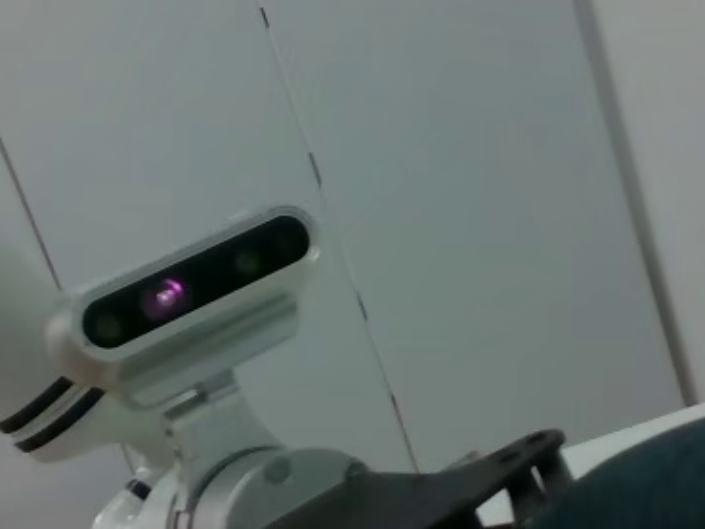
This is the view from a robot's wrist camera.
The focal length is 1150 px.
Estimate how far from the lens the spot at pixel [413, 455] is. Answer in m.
Approximately 1.521 metres.

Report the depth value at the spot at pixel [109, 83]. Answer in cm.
I'd estimate 141.8 centimetres.

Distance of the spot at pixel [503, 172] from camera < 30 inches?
Nope.

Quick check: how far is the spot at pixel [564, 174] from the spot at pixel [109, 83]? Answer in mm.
approx 563 millimetres

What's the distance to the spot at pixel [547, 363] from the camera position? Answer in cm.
About 149.3 centimetres from the camera.

